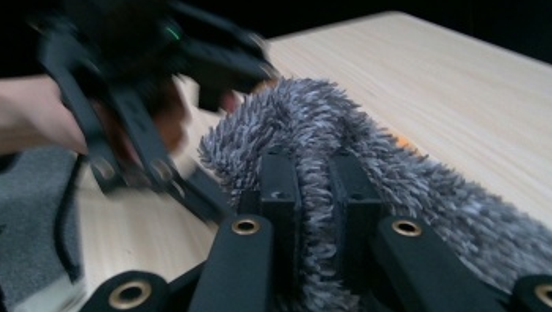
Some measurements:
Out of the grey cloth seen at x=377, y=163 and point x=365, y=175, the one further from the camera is the grey cloth seen at x=377, y=163.
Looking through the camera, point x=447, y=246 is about 63 mm away.
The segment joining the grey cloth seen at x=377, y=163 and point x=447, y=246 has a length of 53 mm.
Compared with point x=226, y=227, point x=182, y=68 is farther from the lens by 105 mm.
